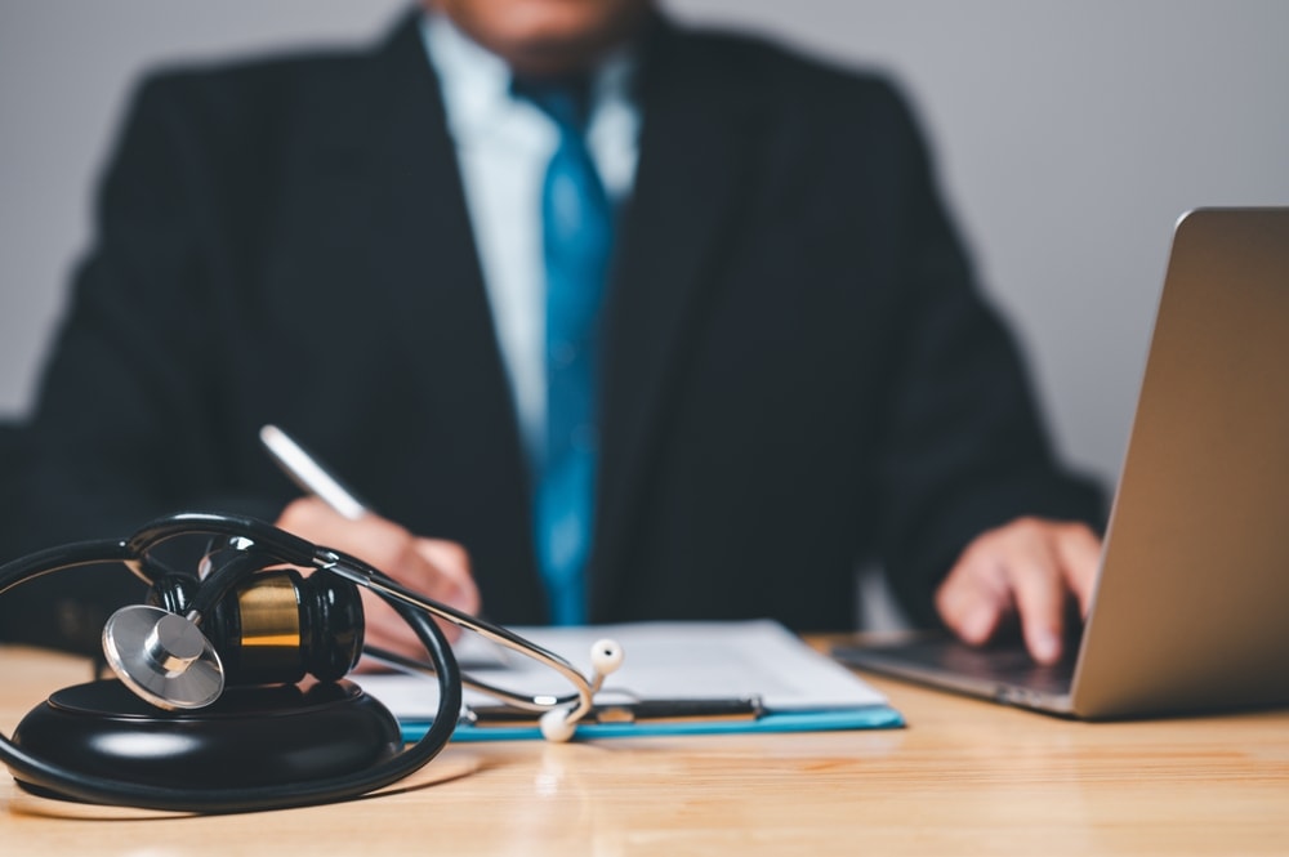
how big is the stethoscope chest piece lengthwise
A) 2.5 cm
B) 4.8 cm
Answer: B)
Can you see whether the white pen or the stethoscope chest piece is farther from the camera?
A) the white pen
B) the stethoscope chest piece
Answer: A)
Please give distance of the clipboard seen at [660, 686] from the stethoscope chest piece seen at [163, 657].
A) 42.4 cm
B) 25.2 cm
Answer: B)
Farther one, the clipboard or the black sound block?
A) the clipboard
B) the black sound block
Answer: A)
